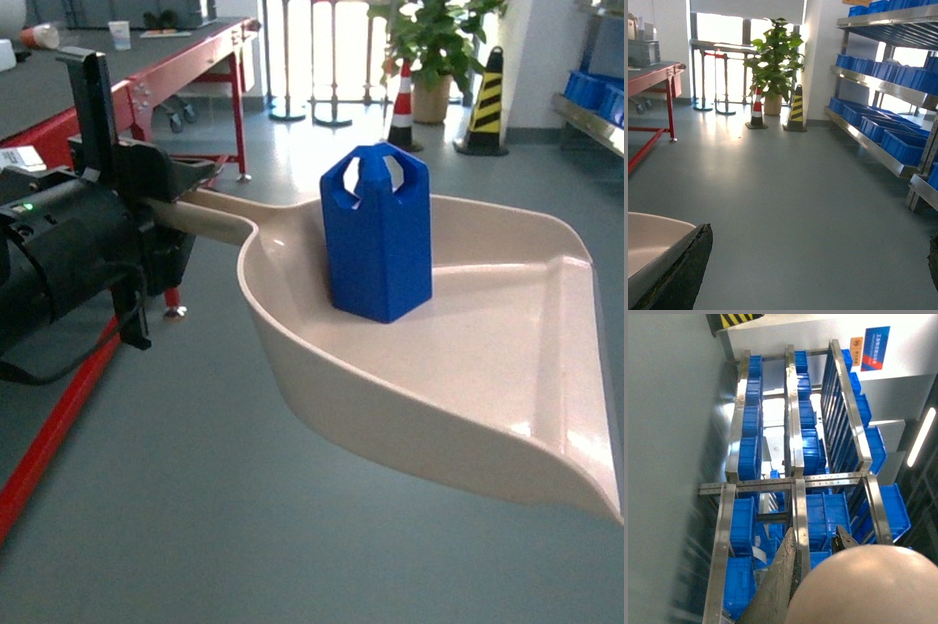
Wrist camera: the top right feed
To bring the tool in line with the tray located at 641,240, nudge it left.
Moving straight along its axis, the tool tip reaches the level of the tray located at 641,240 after 12.5 cm.
